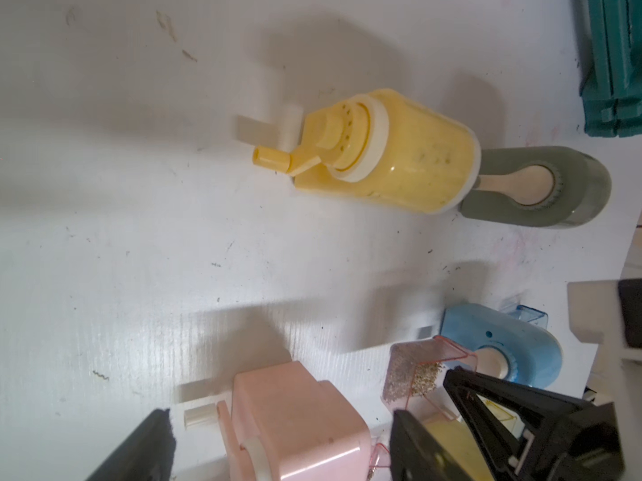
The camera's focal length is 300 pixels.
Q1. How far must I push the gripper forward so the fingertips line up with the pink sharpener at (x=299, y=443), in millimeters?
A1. About 35 millimeters.

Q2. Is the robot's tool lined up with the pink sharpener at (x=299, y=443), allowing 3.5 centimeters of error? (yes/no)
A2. No.

